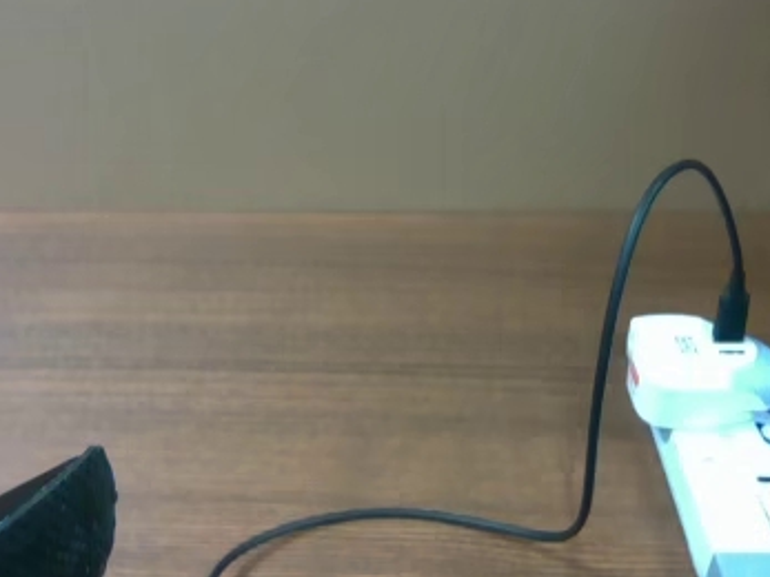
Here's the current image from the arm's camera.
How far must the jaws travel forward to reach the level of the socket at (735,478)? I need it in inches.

Roughly 6.8in ahead of the tips.

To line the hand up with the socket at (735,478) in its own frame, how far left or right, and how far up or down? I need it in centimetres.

You'd move 12.0cm right and 16.1cm down.

